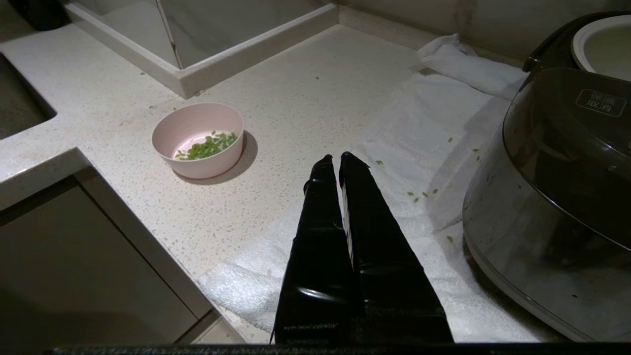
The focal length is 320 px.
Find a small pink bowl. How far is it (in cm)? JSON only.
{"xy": [183, 129], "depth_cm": 45.6}
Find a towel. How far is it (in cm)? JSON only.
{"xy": [421, 146], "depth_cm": 44.6}
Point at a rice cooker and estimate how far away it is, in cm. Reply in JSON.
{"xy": [546, 207], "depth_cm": 19.3}
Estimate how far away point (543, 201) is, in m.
0.194
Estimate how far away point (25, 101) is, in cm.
78.0
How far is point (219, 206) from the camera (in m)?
0.389
